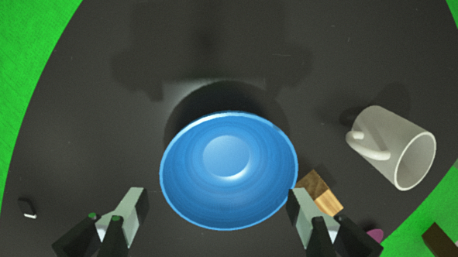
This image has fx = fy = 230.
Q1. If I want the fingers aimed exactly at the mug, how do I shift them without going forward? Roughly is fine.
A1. In the wrist camera view, aligning the jaws with the mug takes a move of 19 centimetres to the right and 2 centimetres up.

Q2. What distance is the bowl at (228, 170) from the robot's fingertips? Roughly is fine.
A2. The gap from the gripper tips to the bowl at (228, 170) is around 14 centimetres.

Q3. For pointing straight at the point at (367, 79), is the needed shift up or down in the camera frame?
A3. Judging by the wrist camera, the tool tip reaches alignment with the point at (367, 79) by moving up.

